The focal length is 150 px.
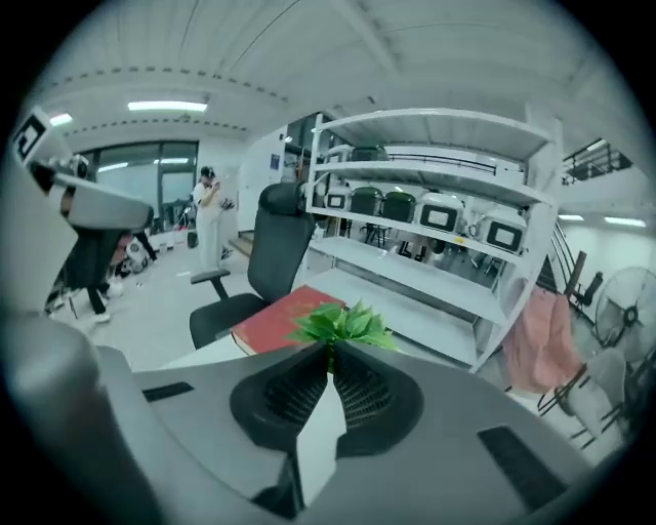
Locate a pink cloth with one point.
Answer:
[538, 333]

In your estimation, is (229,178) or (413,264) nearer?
(413,264)

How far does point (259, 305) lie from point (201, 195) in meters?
1.833

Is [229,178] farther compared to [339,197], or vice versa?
[229,178]

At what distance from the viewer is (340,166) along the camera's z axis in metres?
1.230

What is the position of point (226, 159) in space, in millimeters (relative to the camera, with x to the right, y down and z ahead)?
(-2533, -2540, 2944)

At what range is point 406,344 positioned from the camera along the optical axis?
1.184 metres

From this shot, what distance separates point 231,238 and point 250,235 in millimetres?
521

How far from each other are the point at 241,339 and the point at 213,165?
4345 mm

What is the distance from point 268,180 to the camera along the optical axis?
13.132ft

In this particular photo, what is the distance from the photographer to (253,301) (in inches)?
37.10

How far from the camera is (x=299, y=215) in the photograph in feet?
2.284

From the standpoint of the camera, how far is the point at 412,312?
1.486 m

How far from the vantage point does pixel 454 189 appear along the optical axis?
1096mm

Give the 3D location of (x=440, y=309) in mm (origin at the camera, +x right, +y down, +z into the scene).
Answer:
(1250, 518, 1506)

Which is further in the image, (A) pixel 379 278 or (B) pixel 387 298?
(A) pixel 379 278

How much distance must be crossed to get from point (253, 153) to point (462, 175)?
15.142ft

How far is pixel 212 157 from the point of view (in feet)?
8.861
